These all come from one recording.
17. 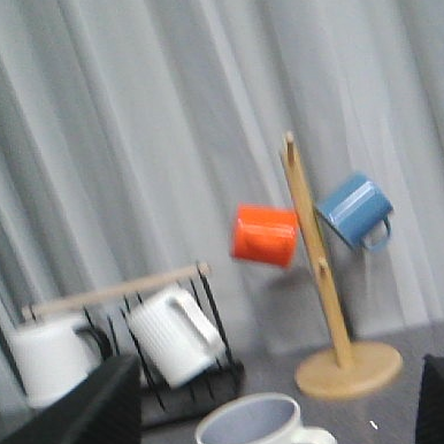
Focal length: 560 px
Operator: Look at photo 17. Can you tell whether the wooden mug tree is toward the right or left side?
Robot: right
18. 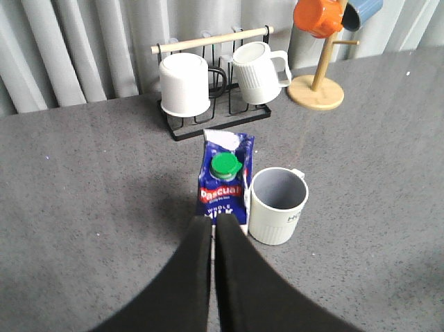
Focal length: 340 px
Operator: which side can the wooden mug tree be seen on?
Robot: right
